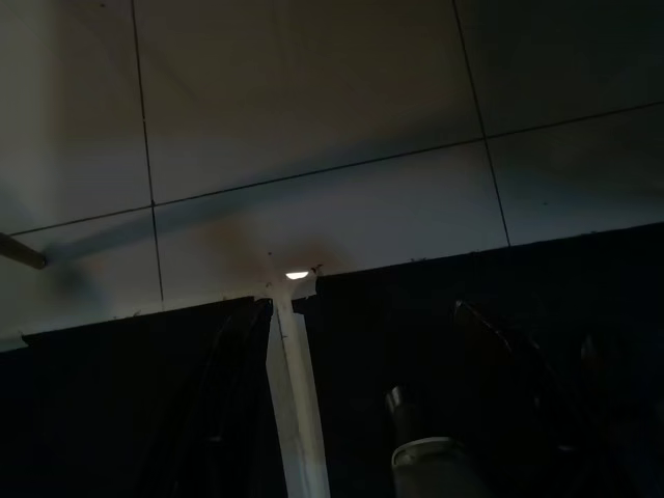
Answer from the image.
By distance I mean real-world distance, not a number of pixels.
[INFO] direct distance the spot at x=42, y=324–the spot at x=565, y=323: 698 mm
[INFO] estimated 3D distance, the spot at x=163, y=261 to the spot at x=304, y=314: 214 mm
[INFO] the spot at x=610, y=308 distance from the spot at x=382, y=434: 314 mm
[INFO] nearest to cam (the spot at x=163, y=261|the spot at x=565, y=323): the spot at x=565, y=323
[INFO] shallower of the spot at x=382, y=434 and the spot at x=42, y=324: the spot at x=382, y=434
